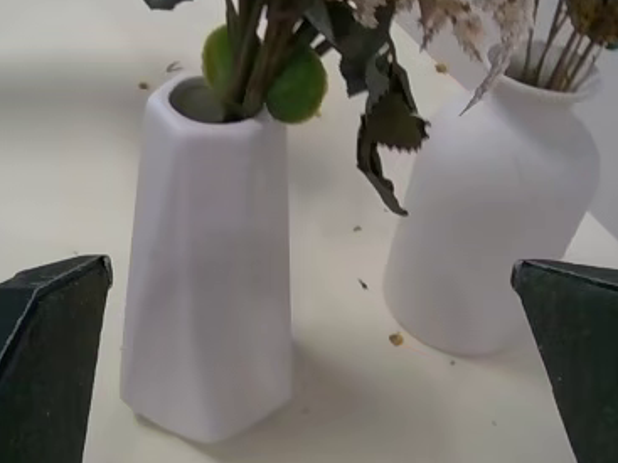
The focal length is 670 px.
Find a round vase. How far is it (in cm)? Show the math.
Pixel: (489, 216)
Edge pixels: (410, 179), (564, 250)
Size in pixels = √((564 − 410)² + (250 − 179)²) = 170 px
True size ≈ 7.6 cm
Depth = focal length × true size / size in pixels = 670 × 7.6 / 170 = 30.0 cm
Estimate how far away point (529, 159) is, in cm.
26.9
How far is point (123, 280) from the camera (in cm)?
33.8
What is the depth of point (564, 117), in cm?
26.8
